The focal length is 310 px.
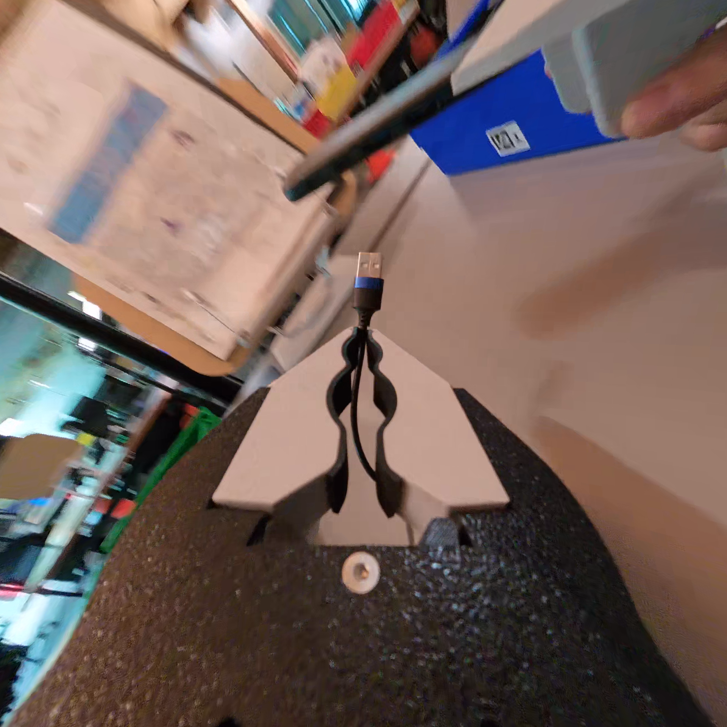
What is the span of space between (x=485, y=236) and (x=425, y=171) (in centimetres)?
27.7

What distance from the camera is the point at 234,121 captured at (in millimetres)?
392

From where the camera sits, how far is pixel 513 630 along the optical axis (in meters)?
0.044

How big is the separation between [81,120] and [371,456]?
1.767 feet

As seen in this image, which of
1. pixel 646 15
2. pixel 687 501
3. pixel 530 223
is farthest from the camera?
pixel 530 223

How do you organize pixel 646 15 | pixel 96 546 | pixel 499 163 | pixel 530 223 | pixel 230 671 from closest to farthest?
1. pixel 230 671
2. pixel 646 15
3. pixel 530 223
4. pixel 499 163
5. pixel 96 546

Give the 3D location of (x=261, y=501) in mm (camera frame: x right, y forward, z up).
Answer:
(-22, 64, -29)

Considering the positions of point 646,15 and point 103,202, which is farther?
point 103,202

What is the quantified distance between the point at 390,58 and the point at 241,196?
1.983 m

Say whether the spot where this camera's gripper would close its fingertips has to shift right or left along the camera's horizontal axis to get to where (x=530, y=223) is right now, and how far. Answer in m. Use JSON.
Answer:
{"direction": "right", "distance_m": 0.149}

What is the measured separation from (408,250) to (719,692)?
41.2cm

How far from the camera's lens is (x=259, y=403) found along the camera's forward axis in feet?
0.298

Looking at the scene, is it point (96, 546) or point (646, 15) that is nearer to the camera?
point (646, 15)

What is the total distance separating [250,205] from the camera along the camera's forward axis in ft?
1.294

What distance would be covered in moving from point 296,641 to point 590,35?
18.1 cm

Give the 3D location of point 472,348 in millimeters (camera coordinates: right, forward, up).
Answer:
(89, 249, 12)

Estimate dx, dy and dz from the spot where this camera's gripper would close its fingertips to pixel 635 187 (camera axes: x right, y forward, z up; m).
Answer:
(0.193, 0.064, 0.110)

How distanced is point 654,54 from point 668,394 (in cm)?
13.8

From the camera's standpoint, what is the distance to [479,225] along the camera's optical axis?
12.83 inches

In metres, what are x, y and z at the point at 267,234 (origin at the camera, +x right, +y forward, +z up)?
(-0.125, 0.394, 0.167)

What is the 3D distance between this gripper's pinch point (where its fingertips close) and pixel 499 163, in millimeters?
333

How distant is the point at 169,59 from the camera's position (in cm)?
38.7

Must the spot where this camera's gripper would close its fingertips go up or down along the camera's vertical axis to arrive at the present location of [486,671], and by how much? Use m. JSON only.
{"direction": "down", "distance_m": 0.055}

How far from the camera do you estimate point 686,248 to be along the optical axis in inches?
6.85

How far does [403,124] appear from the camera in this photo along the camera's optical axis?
13.3cm

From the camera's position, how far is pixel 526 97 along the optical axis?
25.8cm
